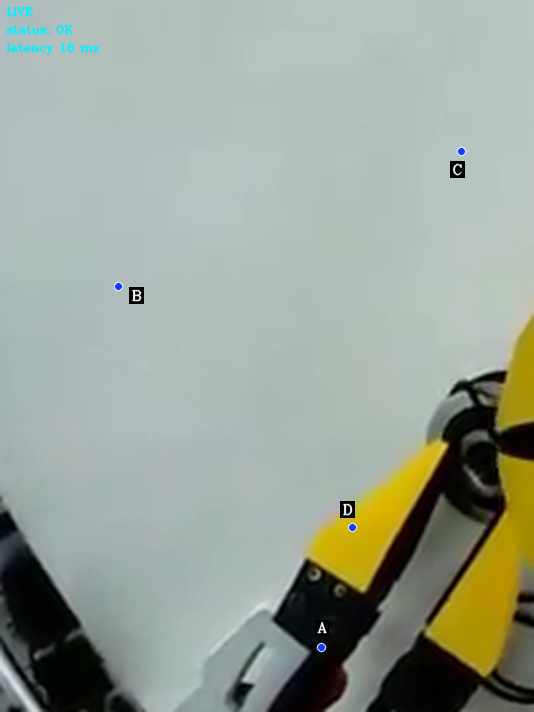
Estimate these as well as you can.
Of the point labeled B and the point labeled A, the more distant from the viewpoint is the point labeled B.
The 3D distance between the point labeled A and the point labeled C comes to 0.146 meters.
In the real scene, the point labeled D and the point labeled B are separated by 0.198 meters, point to point.
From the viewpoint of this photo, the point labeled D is 0.140 meters away.
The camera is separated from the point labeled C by 0.142 meters.
